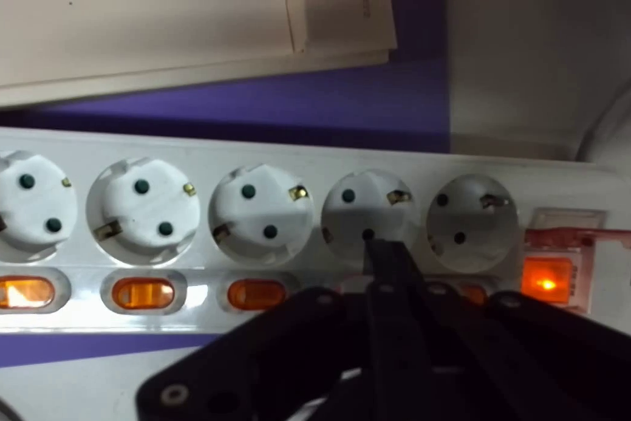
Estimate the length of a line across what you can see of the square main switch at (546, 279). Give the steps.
True size ≈ 2.3 cm
Opposite edges: (521, 277), (574, 282)
Apparent size = sqrt((574 - 521)^2 + (282 - 277)^2) = 53 px
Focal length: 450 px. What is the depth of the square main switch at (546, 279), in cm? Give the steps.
Depth = focal length * true size / apparent size = 450 * 2.3 / 53 = 19.5 cm
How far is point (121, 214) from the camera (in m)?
0.174
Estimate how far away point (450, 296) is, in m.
0.125
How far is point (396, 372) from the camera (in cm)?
8.6
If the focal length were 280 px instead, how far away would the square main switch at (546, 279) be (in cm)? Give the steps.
Depth = focal length * true size / apparent size = 280 * 2.3 / 53 = 12.2 cm
